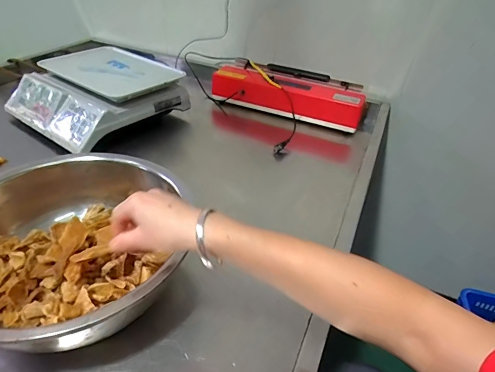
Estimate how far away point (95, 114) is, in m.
0.873
